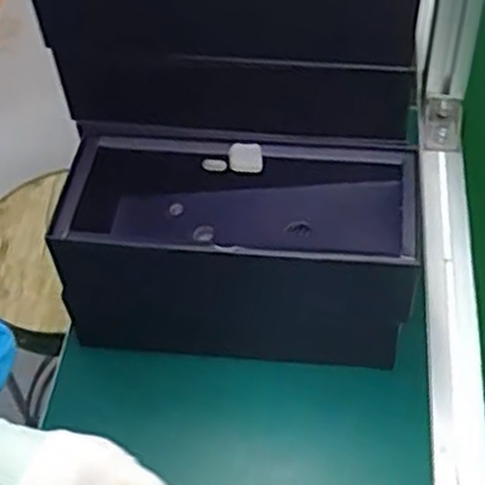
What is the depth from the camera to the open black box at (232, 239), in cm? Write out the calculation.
Edge pixels: (47, 236), (419, 263)
Physical span parallel to the image plane ≈ 28.7 cm
Span in pixels = √((419 − 47)² + (263 − 236)²) = 373 px
Focal length ≈ 810 px
Distance from the camera = focal length × physical span / span in pixels = 810 × 28.7 / 373 = 62.3 cm
